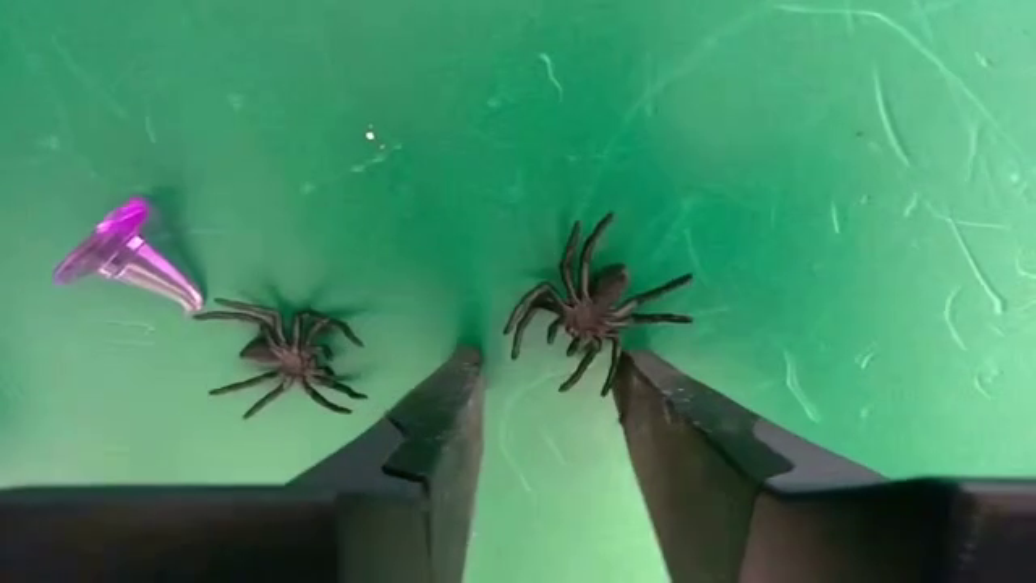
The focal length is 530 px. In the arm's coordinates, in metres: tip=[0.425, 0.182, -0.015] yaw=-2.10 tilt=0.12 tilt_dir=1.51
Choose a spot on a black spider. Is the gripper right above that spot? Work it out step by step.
Black spider: at (591, 306)
Spot straight below the gripper: (568, 381)
Offset right in the picture ≈ 0.004 m
Offset up in the picture ≈ 0.019 m
Picture right, in the arm's axes = (cos(yaw), sin(yaw)) = (cos(-2.10), sin(-2.10)) = (-0.505, -0.863)
Picture up, in the arm's axes = (-sin(yaw), cos(yaw)) = (0.863, -0.505)
Move = offset right × picture right + offset up × picture up = 0.004 × (-0.505, -0.863) + 0.019 × (0.863, -0.505) = (0.014, -0.013) m
Target = tip + move = (0.425, 0.182) + (0.014, -0.013) = (0.439, 0.169) m
Length of the move = √(0.014² + (-0.013)²) = 0.019 m
Lined up (within 0.02 m)? 0.019 < 0.02, so yes
